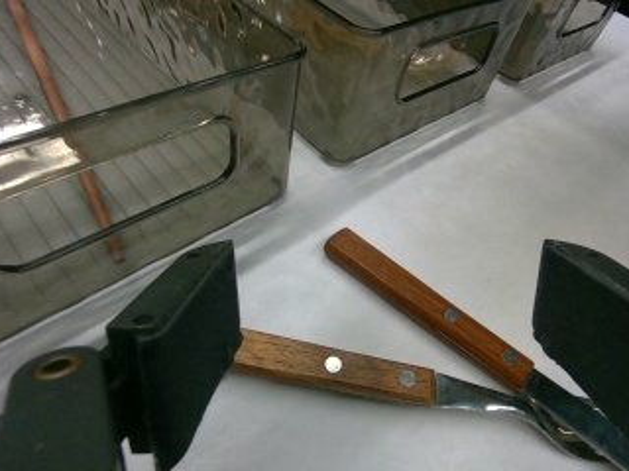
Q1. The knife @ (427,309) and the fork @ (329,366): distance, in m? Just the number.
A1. 0.048

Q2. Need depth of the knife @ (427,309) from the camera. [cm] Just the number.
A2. 17.1

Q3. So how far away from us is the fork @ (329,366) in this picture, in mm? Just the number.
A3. 152

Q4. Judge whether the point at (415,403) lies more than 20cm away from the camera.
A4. Nope.

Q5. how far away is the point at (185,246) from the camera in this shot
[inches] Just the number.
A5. 7.3

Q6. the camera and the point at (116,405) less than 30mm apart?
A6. Nope.

